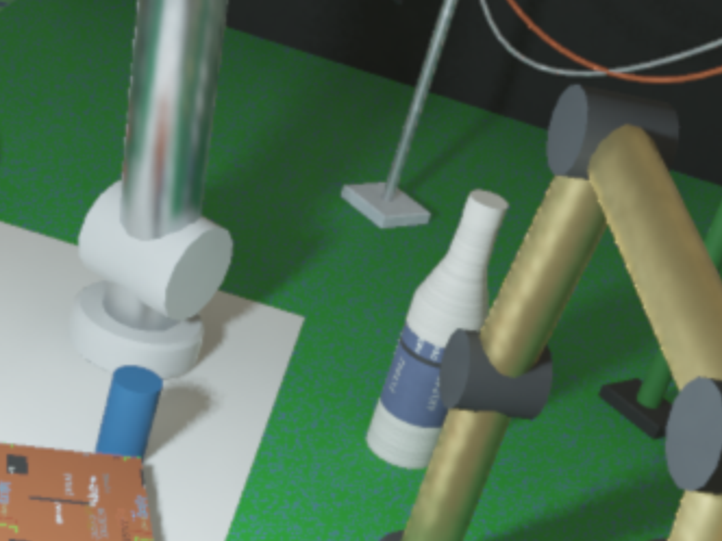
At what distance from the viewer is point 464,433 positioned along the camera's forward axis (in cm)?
108.2

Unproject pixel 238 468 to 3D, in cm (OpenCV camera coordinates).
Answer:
(-9.5, 15.2, 124.4)

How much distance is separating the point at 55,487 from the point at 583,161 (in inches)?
17.40

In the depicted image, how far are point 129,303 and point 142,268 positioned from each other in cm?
4.4

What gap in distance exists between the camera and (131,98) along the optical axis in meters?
1.222

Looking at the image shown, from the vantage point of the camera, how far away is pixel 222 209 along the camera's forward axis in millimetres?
1641

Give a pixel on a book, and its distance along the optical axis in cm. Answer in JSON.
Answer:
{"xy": [9, 511], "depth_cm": 108.8}

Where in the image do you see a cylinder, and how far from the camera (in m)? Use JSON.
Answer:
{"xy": [129, 411], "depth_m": 1.175}

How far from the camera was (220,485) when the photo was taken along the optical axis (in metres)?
1.217

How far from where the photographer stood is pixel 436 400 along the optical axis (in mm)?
1285

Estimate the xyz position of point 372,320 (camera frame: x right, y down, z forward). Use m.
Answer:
(0.011, 0.047, 1.521)

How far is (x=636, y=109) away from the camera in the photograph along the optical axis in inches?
37.41

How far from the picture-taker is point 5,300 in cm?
136.6

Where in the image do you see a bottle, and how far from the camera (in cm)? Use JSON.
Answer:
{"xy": [427, 333], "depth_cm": 126.2}

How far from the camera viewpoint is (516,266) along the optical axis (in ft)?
3.356
